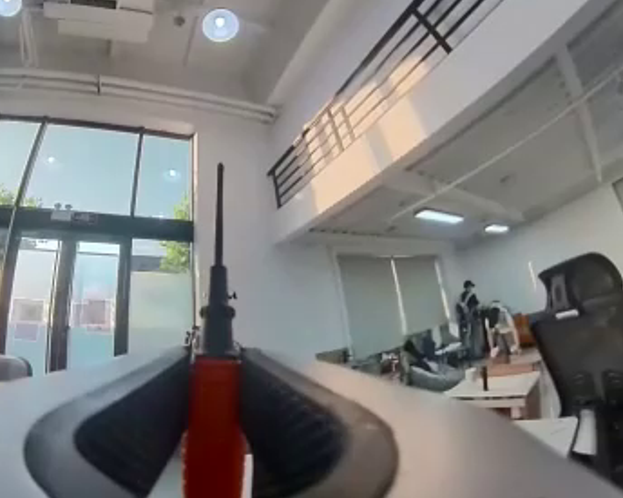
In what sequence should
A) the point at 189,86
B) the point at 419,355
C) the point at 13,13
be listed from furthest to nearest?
the point at 419,355 → the point at 189,86 → the point at 13,13

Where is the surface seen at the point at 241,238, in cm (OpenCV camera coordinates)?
(-103.0, -15.3, 402.5)

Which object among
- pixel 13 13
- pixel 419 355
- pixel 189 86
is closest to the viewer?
pixel 13 13

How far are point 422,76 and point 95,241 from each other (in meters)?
4.339

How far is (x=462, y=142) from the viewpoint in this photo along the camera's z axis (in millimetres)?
2834

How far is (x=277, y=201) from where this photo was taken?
4488 mm

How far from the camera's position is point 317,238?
4.796 meters

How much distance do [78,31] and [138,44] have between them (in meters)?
1.276

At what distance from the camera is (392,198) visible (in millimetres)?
3913

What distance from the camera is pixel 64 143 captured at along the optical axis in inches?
113.27

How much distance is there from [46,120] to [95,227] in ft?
7.289

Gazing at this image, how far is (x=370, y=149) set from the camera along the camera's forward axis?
8.768 feet

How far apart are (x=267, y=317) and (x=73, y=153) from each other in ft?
13.003

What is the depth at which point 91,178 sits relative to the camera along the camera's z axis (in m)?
3.059

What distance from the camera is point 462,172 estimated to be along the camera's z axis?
3570mm

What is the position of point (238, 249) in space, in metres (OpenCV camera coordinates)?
(-1.063, 0.013, 3.945)

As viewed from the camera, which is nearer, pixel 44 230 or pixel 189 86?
pixel 44 230

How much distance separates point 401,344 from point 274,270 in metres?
3.375

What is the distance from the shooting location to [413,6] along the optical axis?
218.9 centimetres

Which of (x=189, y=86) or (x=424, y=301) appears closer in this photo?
(x=189, y=86)

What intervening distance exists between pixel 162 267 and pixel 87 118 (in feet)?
9.352

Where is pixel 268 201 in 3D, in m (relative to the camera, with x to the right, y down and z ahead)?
(-0.690, -0.785, 4.522)

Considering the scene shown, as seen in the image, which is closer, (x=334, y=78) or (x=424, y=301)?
(x=334, y=78)
